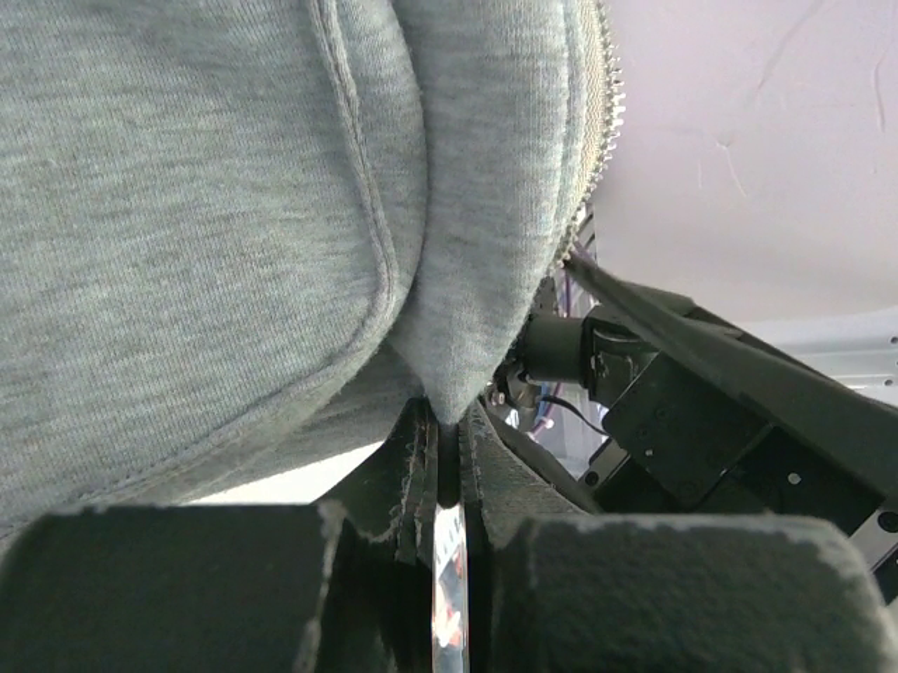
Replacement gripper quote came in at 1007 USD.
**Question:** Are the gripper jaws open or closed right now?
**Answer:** Closed, pinching the fabric

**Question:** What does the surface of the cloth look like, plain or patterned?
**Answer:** Heathered knit with faint streaks

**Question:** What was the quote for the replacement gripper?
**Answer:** 1007 USD

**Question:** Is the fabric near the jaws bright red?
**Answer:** No, it's grey

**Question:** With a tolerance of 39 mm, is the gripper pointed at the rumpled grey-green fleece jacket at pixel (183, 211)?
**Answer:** nope

